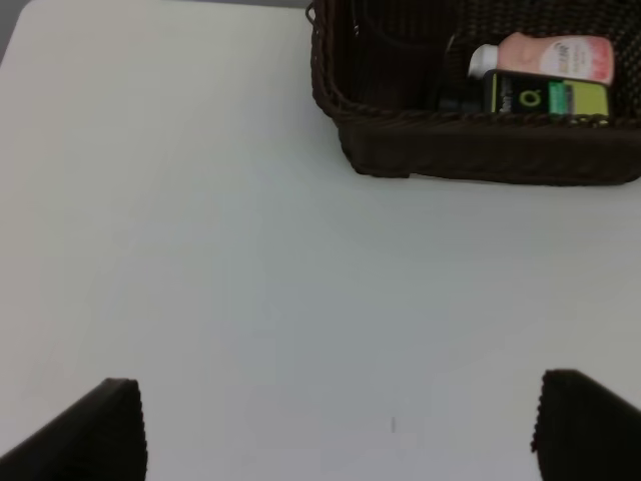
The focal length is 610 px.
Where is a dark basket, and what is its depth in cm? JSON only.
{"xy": [379, 59], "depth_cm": 48.2}
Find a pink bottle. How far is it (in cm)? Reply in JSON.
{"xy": [579, 57], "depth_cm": 48.0}
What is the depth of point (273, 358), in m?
0.42
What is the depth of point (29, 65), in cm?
52.7
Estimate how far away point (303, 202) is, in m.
0.48
